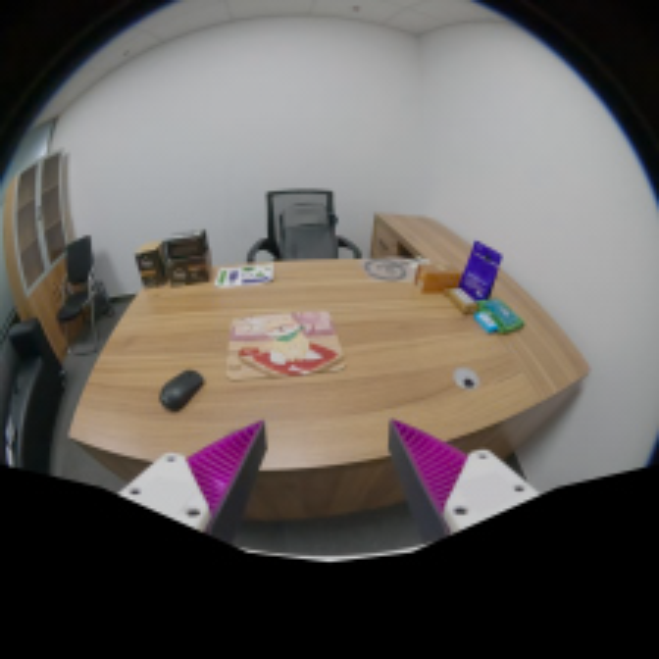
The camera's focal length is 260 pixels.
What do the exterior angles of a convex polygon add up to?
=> Taking one at each vertex, they add up to 360 degrees.
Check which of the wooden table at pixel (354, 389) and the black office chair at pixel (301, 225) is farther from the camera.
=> black office chair
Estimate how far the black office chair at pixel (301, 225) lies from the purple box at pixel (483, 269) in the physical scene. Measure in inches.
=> 40.8
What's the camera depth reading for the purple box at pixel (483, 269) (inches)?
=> 29.5
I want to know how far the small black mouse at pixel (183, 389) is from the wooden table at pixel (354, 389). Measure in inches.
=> 13.4
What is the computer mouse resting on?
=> The computer mouse is on the wooden desk.
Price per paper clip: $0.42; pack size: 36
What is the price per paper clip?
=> $0.42 per paper clip
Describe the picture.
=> A fisheye view of an office shows a wooden desk with a mouse, a cartoon mat and some small boxes on it, with chairs around the room and two magenta gripper fingers in front.
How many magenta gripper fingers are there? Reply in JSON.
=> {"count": 2}
